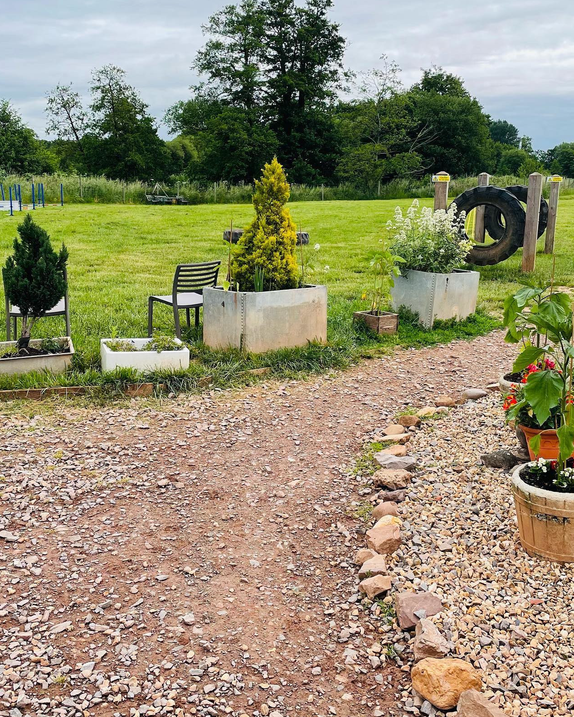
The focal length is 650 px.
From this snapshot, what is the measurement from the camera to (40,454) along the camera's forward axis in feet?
14.9

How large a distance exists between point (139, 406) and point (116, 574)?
91.3 inches

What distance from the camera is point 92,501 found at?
3968mm

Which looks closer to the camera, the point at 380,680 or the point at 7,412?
the point at 380,680

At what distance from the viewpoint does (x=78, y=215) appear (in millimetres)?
20135

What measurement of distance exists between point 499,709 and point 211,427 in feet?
10.4

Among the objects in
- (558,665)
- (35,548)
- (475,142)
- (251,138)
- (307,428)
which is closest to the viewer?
(558,665)

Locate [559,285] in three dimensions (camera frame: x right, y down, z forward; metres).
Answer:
(4.44, -1.20, 10.64)

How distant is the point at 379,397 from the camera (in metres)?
5.86

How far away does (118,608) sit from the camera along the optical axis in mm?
3013

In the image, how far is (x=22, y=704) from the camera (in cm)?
247

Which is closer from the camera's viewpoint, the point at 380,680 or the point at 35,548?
the point at 380,680

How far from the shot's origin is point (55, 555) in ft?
11.2

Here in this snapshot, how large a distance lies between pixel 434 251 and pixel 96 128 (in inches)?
1560

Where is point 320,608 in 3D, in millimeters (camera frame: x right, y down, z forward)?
(156, 1174, 3082)

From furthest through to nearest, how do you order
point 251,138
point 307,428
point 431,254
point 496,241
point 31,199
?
point 251,138
point 31,199
point 496,241
point 431,254
point 307,428

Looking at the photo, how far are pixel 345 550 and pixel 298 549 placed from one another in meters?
0.26

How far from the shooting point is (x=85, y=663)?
2671mm

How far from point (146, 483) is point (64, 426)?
1.21 m

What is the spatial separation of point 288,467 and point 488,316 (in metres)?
5.13

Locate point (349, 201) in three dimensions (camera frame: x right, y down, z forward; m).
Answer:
(2.73, -6.89, 28.28)

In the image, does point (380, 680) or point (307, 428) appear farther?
point (307, 428)

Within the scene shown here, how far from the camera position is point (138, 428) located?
504 centimetres
